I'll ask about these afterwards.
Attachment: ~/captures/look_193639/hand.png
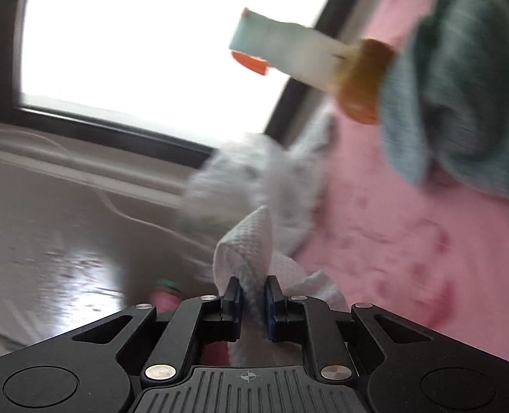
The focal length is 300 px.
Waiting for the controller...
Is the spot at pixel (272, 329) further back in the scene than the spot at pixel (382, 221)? no
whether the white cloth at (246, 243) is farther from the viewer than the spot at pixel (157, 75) no
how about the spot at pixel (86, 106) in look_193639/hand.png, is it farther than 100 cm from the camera no
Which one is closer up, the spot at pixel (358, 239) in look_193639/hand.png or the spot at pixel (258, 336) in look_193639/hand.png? the spot at pixel (258, 336) in look_193639/hand.png
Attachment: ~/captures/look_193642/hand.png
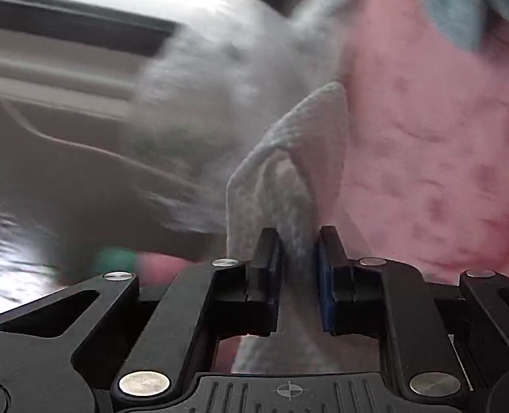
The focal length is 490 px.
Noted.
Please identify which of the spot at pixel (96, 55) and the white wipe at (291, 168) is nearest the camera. the white wipe at (291, 168)
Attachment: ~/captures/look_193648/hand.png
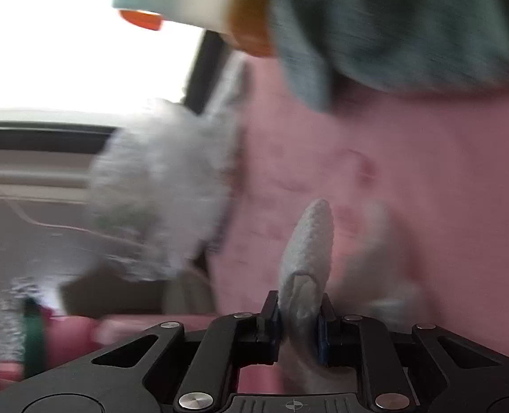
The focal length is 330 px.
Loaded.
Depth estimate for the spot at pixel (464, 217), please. roughly 9.5 cm
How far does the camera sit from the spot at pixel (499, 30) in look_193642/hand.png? roughly 18.6 cm
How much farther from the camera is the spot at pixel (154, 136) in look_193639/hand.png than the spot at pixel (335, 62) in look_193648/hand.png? 45.4 cm
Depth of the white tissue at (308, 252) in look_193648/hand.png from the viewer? roughly 11.7 cm
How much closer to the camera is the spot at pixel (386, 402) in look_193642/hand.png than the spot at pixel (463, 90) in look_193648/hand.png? 4.2 cm
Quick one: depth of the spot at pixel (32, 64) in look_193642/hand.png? roughly 57.2 cm
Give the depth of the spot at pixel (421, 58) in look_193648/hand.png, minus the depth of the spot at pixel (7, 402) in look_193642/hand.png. 5.3 cm
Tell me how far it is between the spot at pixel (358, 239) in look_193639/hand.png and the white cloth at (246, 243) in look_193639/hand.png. roughly 15.0 cm
